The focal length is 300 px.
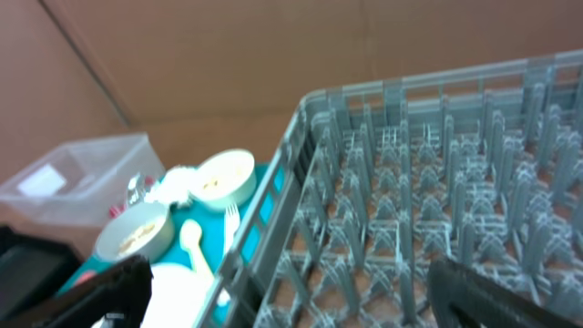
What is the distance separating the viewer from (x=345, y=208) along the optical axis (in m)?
0.401

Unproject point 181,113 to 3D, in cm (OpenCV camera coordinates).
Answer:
(-32.4, -14.9, 89.4)

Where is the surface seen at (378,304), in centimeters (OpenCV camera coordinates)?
(9.2, 14.6, 30.2)

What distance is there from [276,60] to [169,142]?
370mm

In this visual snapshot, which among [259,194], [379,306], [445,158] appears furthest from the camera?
[445,158]

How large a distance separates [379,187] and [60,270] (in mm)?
507

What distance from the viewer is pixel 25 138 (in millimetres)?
821

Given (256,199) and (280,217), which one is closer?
(256,199)

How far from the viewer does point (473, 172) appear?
1.260 ft

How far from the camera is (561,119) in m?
0.403

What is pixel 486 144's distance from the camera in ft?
1.361

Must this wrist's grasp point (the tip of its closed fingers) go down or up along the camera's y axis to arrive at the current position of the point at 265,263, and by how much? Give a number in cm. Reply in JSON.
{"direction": "down", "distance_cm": 8.0}

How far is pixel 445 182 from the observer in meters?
0.392

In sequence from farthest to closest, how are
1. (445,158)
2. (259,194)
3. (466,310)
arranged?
(445,158)
(259,194)
(466,310)

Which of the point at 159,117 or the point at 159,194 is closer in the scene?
the point at 159,194

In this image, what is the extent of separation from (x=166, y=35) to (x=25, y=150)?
1.729ft

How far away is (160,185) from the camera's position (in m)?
0.587

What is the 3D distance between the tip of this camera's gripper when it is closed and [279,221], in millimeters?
283

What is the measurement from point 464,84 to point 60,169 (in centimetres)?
87.9

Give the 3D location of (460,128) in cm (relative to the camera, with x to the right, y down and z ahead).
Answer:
(26.8, -5.3, 45.9)

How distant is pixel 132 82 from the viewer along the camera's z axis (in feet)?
2.915

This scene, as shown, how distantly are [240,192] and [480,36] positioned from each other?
0.478 m

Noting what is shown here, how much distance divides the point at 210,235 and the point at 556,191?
445 mm

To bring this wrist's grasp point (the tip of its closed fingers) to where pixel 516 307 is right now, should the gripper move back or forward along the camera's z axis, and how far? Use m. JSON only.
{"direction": "back", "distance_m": 0.034}

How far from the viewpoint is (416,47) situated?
0.541 m

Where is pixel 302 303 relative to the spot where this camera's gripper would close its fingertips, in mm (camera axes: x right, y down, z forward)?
(16, 119, 227)
